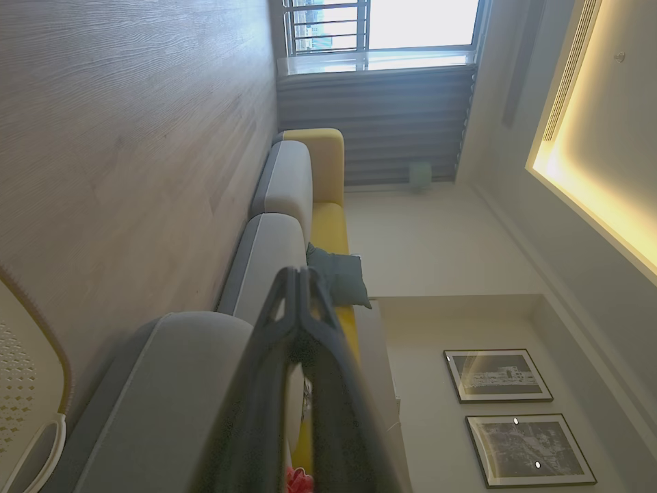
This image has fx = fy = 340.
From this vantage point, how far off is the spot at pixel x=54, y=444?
about 373 mm
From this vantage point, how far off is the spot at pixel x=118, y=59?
about 750 mm
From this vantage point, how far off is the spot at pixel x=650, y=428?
about 1895 mm
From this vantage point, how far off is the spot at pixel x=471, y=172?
about 3680 mm
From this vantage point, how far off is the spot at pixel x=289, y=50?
about 3201 mm
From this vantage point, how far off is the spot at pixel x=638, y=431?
about 1885 mm
